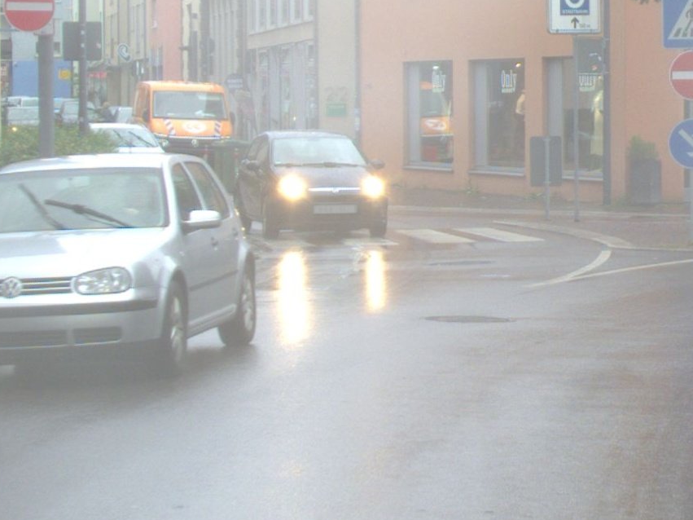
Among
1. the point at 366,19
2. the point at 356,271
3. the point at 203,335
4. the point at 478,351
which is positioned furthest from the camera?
the point at 366,19

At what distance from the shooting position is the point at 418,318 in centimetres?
2275

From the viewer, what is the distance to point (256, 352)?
19.5 meters

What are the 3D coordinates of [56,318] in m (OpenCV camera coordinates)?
(-1.79, 0.36, 17.35)

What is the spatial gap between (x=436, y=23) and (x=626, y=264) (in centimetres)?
2909

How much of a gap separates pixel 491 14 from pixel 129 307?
39350 millimetres

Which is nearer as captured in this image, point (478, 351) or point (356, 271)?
point (478, 351)

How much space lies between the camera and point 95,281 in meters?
17.4

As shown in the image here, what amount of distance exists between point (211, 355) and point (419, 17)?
42.7 metres

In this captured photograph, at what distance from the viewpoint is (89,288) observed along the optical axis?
17414mm

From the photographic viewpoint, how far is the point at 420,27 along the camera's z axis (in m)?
60.2

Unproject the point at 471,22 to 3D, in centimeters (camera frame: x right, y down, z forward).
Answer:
(255, -483, 5708)

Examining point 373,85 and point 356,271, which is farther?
point 373,85

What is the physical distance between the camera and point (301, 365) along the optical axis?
18.1 m

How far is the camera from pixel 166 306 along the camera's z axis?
17461mm

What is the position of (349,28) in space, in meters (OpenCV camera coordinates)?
(0.07, -5.50, 66.68)

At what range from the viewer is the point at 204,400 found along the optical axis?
16274 mm

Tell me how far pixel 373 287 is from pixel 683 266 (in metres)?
5.94

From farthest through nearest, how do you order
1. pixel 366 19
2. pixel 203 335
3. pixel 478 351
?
pixel 366 19, pixel 478 351, pixel 203 335

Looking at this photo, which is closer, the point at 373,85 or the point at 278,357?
the point at 278,357

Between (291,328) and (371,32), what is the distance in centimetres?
4526

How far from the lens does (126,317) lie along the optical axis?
57.0 ft

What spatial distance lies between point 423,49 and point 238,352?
41.0 m
